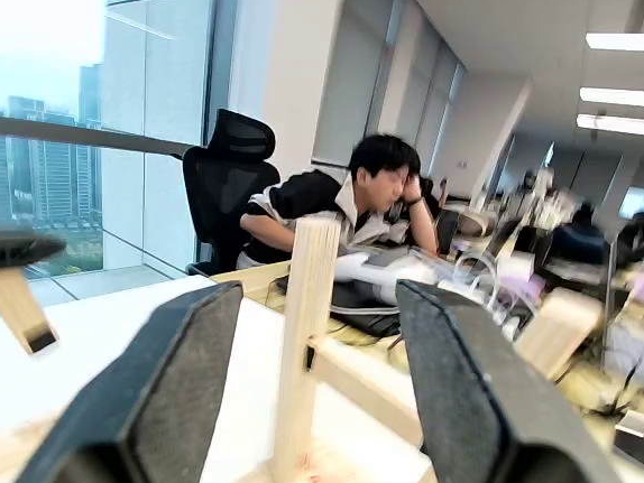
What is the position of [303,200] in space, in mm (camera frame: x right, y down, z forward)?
(-59, -130, 1094)

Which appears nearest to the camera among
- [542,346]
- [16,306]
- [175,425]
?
[175,425]

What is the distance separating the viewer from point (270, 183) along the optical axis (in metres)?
1.472

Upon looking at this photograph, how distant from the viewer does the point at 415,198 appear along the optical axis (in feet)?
4.116

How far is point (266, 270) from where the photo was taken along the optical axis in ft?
2.828

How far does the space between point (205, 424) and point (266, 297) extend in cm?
63.4

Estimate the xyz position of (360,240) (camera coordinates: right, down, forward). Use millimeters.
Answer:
(142, -3, 1251)

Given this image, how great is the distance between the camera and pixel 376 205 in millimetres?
1218

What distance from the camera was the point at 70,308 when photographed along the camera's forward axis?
1.719ft

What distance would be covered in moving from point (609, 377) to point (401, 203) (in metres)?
0.817

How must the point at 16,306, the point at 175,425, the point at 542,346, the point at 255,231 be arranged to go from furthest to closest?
the point at 255,231, the point at 16,306, the point at 542,346, the point at 175,425

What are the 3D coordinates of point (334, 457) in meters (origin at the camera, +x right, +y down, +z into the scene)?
(0.012, 0.198, 0.297)

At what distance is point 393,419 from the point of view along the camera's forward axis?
0.207 metres

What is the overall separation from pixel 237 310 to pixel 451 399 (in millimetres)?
60

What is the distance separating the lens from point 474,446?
56 mm

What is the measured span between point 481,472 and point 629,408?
663mm

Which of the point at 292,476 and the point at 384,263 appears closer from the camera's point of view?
the point at 292,476

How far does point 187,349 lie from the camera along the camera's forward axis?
66 millimetres

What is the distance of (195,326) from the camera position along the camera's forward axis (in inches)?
2.77

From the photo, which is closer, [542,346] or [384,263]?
[542,346]

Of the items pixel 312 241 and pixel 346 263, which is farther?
pixel 346 263

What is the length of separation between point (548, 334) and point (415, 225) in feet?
3.859

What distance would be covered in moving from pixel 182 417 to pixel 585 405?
638 mm
